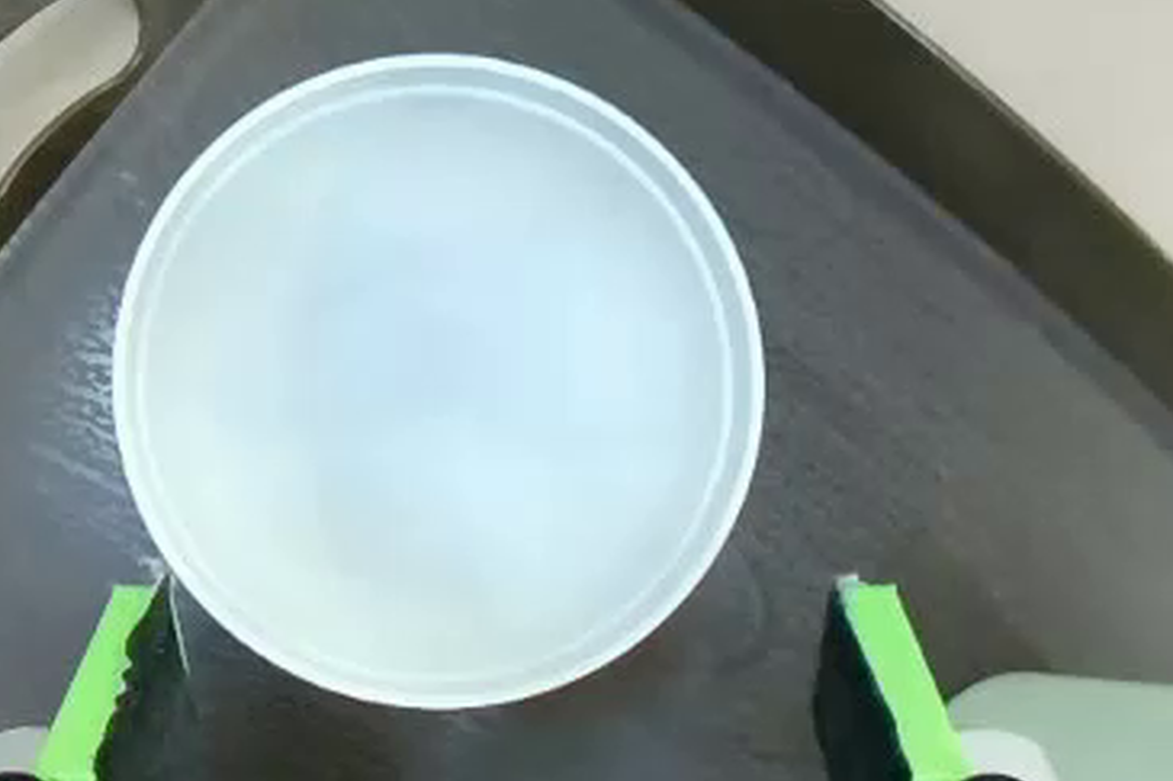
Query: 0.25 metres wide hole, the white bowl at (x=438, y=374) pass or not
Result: Yes
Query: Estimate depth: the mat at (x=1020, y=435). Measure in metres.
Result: Around 0.270 metres
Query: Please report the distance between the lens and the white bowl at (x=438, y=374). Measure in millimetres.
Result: Around 242 millimetres
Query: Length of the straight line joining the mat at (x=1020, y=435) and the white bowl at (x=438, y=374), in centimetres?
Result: Around 14.7 centimetres
